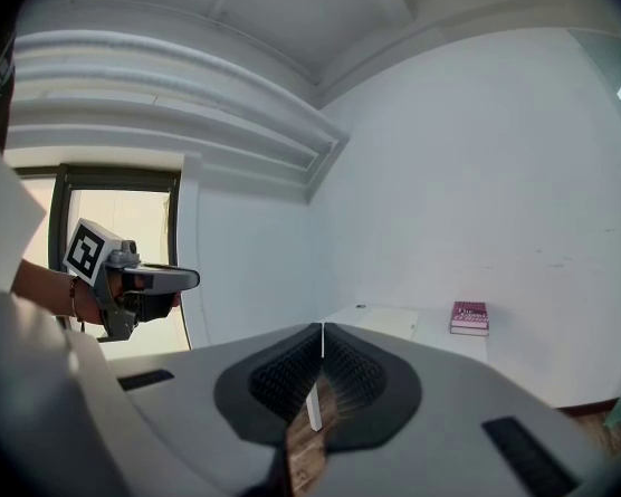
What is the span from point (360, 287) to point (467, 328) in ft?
2.46

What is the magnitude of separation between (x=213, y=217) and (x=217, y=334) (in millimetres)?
765

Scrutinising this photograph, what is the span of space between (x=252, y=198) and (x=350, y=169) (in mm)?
780

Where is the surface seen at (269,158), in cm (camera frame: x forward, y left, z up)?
(129.9, 35.3, 75.9)

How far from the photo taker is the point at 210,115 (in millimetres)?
854

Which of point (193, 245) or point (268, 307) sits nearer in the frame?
point (193, 245)

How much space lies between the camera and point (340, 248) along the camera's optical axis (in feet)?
4.34

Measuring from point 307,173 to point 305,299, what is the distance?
46.70 inches

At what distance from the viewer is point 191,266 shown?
0.91 metres

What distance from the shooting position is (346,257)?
128.4 centimetres

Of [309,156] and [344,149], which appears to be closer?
[344,149]

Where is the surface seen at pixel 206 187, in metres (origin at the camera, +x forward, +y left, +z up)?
(0.983, 0.694, 0.394)

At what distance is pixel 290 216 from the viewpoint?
4.710ft

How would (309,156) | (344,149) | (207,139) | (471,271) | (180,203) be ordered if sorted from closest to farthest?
1. (471,271)
2. (180,203)
3. (207,139)
4. (344,149)
5. (309,156)

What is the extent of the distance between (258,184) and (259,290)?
808 millimetres

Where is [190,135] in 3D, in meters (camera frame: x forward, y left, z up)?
(0.878, 0.829, 0.745)

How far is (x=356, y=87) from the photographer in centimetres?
107.0

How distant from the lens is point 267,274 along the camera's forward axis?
126.4 centimetres

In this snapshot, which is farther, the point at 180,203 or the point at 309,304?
the point at 309,304

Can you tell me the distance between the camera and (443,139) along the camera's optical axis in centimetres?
70.1

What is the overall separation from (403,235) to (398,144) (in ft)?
1.99

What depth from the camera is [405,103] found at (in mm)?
816

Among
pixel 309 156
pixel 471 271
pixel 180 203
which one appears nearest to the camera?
pixel 471 271
